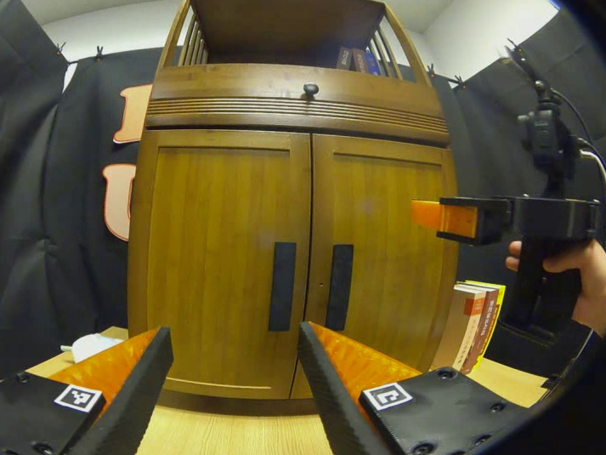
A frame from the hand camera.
What's the distance from my viewpoint to the point at (4, 179)?
1: 0.45m 2: 1.79m 3: 0.90m

1

What's the z-distance of the point at (268, 372) from the camera?
1: 0.25m 2: 0.42m 3: 0.15m

2

Of the shoe cabinet at (295, 236) and the point at (53, 28), which one is farther from the camera?
1: the point at (53, 28) 2: the shoe cabinet at (295, 236)

1

Which is closer to where the photo was taken from, the point at (186, 330) or the point at (390, 330)?
1: the point at (186, 330) 2: the point at (390, 330)

1

Depth order question: does the point at (80, 92) come after the point at (410, 254) going away from the camera?
1: No 2: Yes

2

